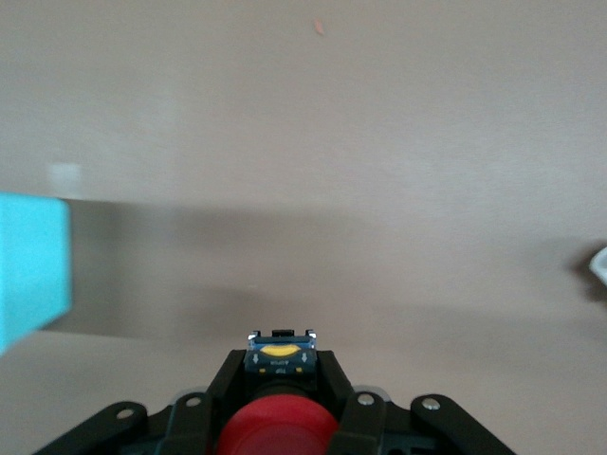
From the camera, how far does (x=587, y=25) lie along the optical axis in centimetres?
25.1

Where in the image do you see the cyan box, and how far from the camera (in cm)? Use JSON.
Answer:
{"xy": [29, 270], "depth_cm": 25.7}

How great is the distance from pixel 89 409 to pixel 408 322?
27.5 cm

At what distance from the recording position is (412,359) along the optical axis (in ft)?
0.927

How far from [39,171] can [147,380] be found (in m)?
0.191

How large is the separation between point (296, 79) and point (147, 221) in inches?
6.24

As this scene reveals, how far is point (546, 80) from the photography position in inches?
10.09

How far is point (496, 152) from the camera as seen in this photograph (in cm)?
26.4

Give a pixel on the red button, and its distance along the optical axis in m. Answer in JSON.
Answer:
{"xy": [277, 431], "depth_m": 0.105}

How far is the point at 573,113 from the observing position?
0.843ft

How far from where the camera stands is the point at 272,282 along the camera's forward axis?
285 millimetres

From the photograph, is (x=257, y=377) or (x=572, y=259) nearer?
(x=257, y=377)

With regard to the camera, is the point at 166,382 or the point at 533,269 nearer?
the point at 533,269

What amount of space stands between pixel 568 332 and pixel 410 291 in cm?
12.1

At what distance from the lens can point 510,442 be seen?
28.3cm

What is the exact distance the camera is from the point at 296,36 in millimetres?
267

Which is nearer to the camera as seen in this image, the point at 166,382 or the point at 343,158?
the point at 343,158

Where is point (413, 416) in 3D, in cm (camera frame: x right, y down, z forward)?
(3.1, 5.3, 10.5)

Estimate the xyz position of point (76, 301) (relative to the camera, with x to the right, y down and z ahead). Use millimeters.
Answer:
(-189, 58, 299)
